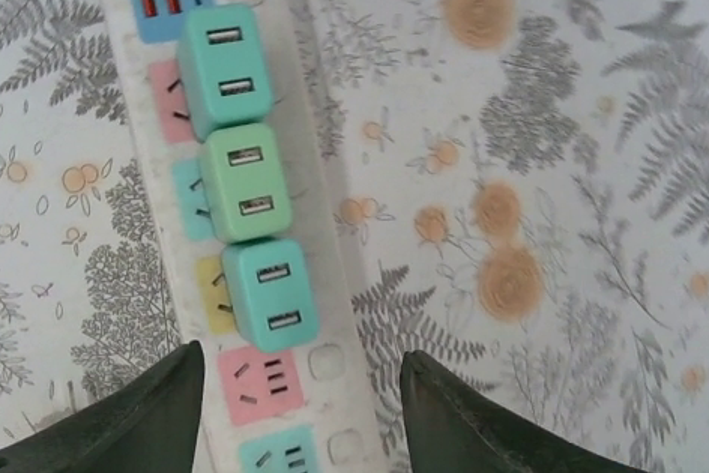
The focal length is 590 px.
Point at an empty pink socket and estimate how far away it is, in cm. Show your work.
Location: (263, 385)
Edge pixels: (224, 390), (296, 373)
Apparent span = √((296 − 224)² + (390 − 373)²) = 74 px
Actual span ≈ 3.3 cm
Depth = focal length × actual span ÷ apparent span = 590 × 3.3 ÷ 74 = 26.3 cm
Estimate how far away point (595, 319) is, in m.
0.340
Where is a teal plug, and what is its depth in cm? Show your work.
Location: (226, 69)
Edge pixels: (207, 6), (237, 123)
Apparent span = √((237 − 207)² + (123 − 6)²) = 121 px
Actual span ≈ 4.2 cm
Depth = focal length × actual span ÷ apparent span = 590 × 4.2 ÷ 121 = 20.5 cm
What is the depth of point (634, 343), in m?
0.348
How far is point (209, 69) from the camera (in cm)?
20.5
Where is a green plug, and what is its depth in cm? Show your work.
Location: (247, 182)
Edge pixels: (233, 126), (255, 237)
Apparent span = √((255 − 233)² + (237 − 126)²) = 113 px
Actual span ≈ 4.0 cm
Depth = focal length × actual span ÷ apparent span = 590 × 4.0 ÷ 113 = 20.9 cm
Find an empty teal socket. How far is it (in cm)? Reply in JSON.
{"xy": [280, 469], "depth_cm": 26.8}
